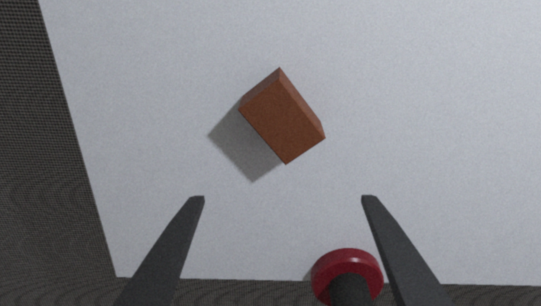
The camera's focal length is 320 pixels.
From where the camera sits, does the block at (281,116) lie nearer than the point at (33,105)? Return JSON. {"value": true}
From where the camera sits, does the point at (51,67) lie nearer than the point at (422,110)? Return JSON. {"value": false}
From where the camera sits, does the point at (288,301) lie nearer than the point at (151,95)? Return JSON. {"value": false}
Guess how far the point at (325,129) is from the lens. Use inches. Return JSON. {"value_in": 13}
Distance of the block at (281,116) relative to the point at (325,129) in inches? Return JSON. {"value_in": 3}
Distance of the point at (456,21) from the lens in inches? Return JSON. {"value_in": 11}
